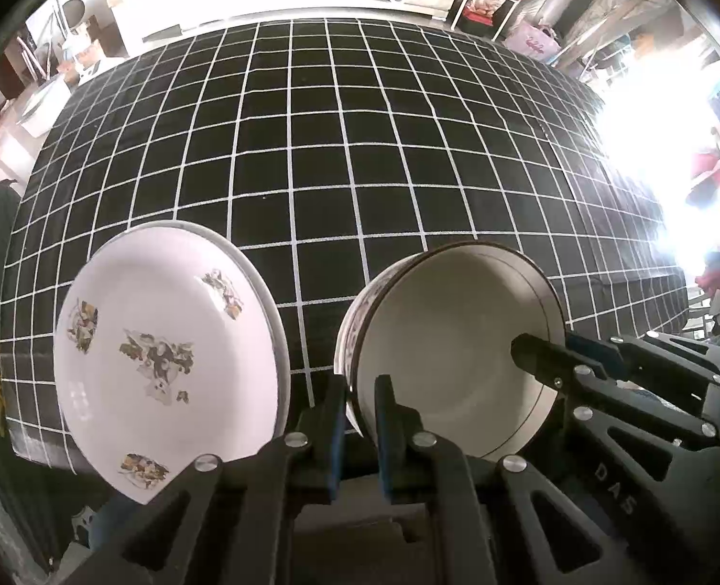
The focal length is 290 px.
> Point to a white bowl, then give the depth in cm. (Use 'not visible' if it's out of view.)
(455, 348), 14.9 cm
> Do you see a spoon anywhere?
no
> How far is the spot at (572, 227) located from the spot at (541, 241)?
roughly 6.8 cm
